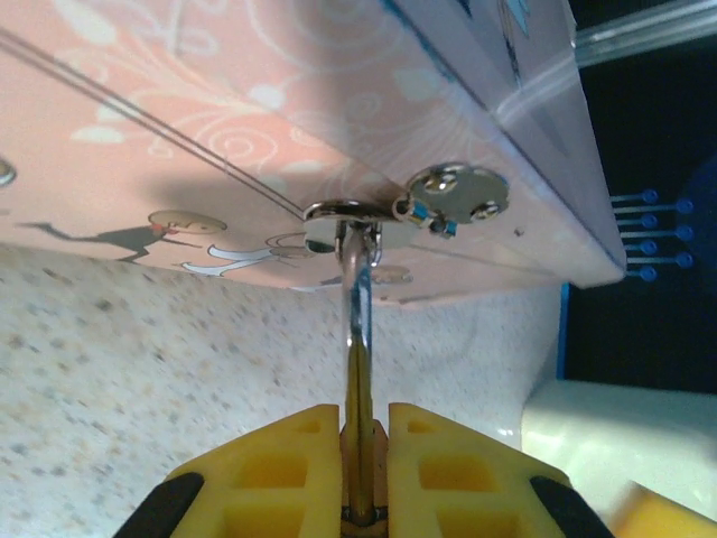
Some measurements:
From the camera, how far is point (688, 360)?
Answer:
53.0 cm
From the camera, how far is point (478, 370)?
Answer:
35.2 cm
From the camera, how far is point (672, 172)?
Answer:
59.1 cm
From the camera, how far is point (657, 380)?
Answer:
54.4 cm
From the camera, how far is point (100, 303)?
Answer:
12.9 cm
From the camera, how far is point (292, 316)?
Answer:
19.1 cm
